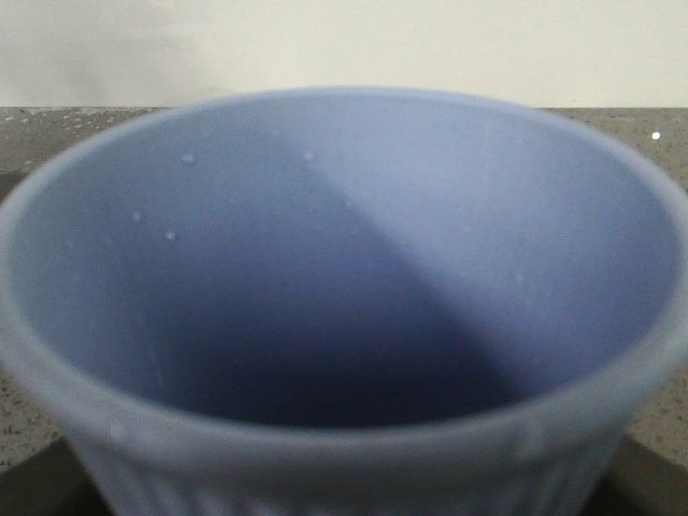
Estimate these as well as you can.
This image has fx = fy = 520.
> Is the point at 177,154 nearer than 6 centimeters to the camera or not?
no
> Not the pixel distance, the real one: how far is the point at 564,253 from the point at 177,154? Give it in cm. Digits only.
6.7
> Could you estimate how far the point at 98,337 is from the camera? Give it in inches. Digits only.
3.2
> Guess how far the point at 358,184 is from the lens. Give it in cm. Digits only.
10.1
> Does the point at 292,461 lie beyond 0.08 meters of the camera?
no
